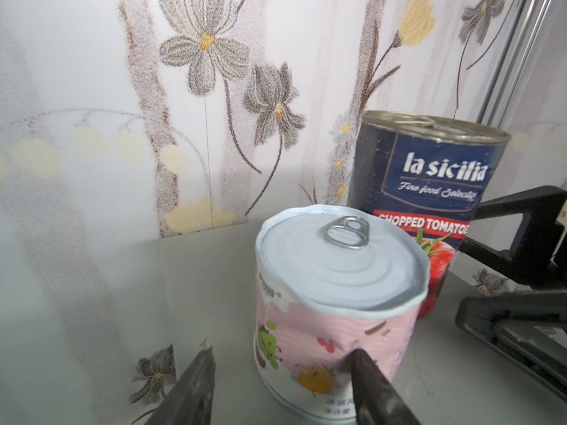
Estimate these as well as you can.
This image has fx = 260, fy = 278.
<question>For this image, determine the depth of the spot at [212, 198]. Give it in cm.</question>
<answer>33.8</answer>
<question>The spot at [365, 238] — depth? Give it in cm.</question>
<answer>11.6</answer>
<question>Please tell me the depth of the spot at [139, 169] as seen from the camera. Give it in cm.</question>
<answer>28.1</answer>
